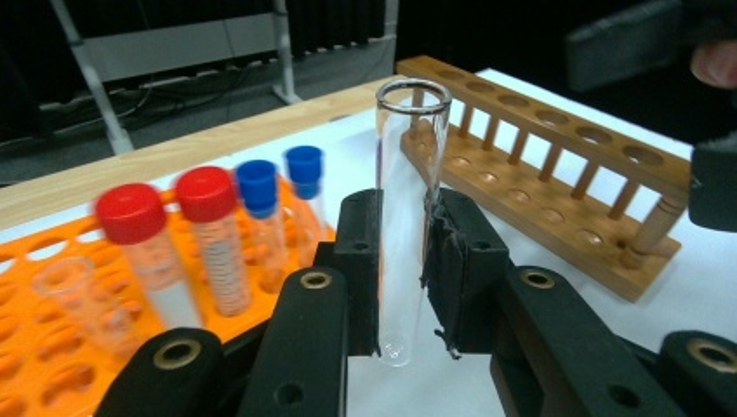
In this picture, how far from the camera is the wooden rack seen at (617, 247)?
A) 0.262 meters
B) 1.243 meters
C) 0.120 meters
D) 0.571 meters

A

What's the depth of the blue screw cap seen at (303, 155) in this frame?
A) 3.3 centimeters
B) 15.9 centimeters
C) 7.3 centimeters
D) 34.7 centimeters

B

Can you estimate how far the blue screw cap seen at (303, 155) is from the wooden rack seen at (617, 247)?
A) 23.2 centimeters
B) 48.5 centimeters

A

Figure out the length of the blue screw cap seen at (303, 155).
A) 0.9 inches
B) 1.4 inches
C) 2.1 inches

A

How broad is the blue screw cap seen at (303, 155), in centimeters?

1.3 centimeters

